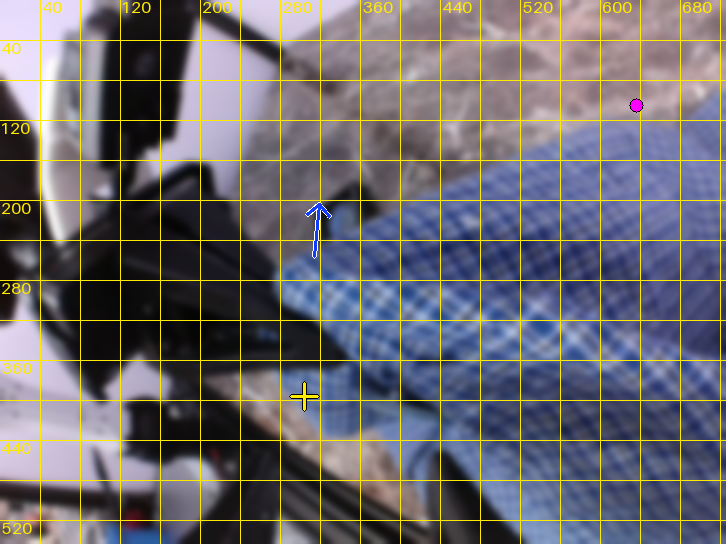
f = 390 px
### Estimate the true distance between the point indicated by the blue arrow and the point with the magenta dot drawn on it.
37.4cm

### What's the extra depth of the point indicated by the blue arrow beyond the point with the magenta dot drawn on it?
25.5cm

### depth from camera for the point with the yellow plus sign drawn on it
14.6cm

